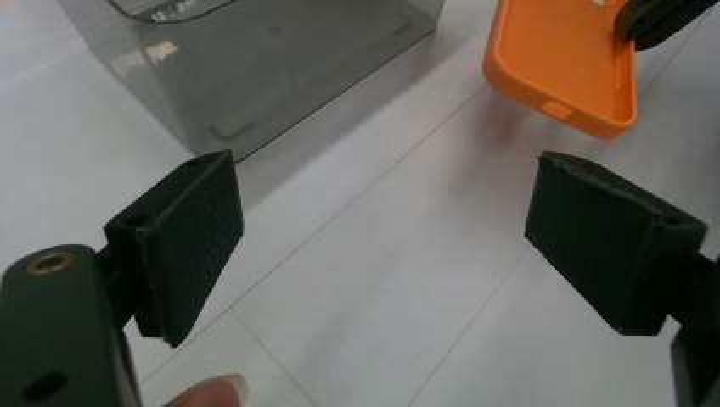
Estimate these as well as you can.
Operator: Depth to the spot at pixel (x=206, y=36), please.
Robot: approx. 14.7 cm
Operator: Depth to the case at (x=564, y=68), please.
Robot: approx. 18.6 cm
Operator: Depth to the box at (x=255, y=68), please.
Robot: approx. 17.9 cm
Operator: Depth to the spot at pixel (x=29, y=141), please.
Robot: approx. 22.0 cm
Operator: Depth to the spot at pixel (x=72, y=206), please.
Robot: approx. 20.2 cm
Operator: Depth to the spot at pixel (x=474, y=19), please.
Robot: approx. 32.0 cm
